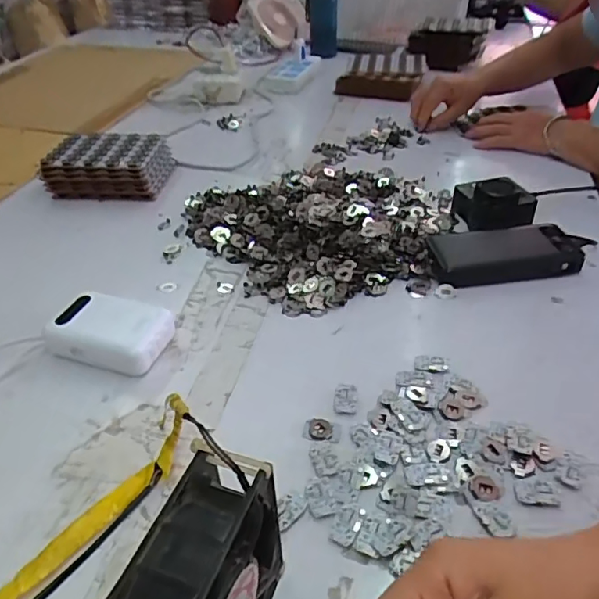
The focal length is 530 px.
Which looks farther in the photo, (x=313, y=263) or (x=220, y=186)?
(x=220, y=186)

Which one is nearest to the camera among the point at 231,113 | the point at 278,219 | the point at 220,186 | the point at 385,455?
the point at 385,455

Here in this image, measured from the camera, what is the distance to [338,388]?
1.488ft

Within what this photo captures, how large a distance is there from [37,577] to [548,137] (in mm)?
816

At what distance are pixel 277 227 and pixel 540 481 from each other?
37.5 centimetres

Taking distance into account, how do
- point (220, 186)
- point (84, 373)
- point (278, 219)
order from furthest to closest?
point (220, 186)
point (278, 219)
point (84, 373)

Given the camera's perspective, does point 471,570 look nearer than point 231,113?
Yes

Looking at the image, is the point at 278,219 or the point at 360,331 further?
the point at 278,219

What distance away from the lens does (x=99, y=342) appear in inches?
18.60

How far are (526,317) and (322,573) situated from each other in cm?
32.5

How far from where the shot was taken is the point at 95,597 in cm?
33.6

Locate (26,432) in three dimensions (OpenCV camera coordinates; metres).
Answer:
(-0.225, 0.110, 0.437)

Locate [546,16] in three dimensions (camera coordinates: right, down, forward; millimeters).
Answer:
(950, -1088, 2038)

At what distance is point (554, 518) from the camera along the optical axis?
36.1 cm

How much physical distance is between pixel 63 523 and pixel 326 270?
335mm

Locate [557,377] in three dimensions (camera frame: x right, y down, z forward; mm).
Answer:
(224, 68, 461)

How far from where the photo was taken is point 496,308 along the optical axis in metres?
0.542

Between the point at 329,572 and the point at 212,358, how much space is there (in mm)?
221

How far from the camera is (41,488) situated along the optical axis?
1.314 feet

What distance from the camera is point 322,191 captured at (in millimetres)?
669

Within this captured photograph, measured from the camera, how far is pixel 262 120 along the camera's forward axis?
3.115 feet

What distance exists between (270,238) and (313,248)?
0.177 ft

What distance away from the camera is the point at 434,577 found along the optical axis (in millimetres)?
252
